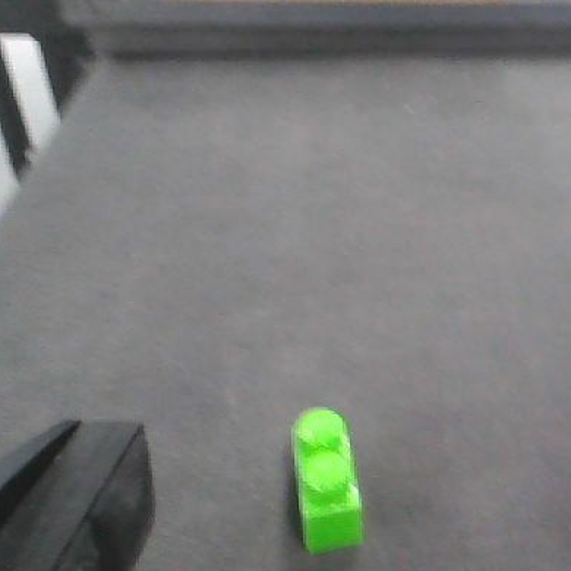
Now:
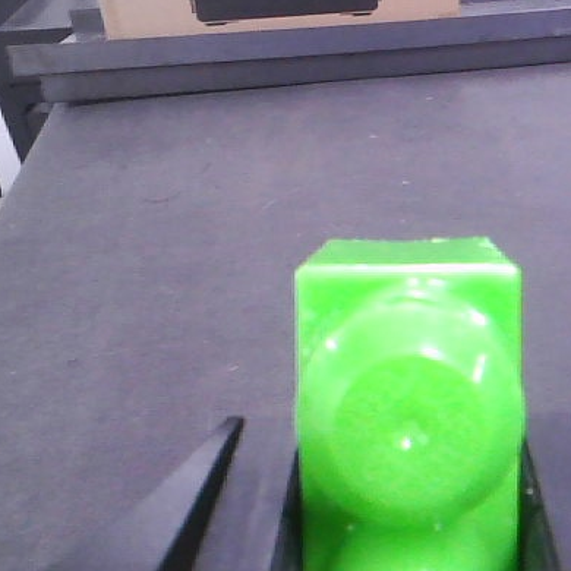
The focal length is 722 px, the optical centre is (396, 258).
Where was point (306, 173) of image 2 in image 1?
[342, 138]
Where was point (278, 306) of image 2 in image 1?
[307, 259]
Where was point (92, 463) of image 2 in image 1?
[119, 385]
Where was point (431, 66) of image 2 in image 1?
[472, 48]
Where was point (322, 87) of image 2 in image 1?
[363, 59]
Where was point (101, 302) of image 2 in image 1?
[136, 241]
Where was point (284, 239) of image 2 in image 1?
[317, 197]
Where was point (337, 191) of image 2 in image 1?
[371, 157]
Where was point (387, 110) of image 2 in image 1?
[425, 86]
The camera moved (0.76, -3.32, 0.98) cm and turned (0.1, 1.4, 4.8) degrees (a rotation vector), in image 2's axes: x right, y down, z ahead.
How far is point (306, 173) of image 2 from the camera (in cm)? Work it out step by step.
Match in image 1: (342, 138)
Lens distortion: small
With the camera's turn undone = (342, 138) rotated by (-0.1, -1.4, -4.8) degrees = (314, 145)
Shift in y = 145 - 173 = -28 px
Pixels from centre = 145 - 258 = -113 px
Depth = (focal length × move down - pixels from centre × move ahead) / shift = (722 × (-3.32) - (-113) × 0.98) / (-28) = (-2397.04 - (-110.74)) / (-28) = -2286.3 / (-28) = 81.7 cm
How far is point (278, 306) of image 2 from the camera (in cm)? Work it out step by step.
Match in image 1: (307, 259)
Lens distortion: small
With the camera's turn undone = (307, 259) rotated by (-0.1, -1.4, -4.8) degrees = (290, 268)
Shift in y = 268 - 306 = -38 px
Pixels from centre = 268 - 258 = 10 px
Depth = (focal length × move down - pixels from centre × move ahead) / shift = (722 × (-3.32) - 10 × 0.98) / (-38) = (-2397.04 - 9.8) / (-38) = -2406.84 / (-38) = 63.3 cm
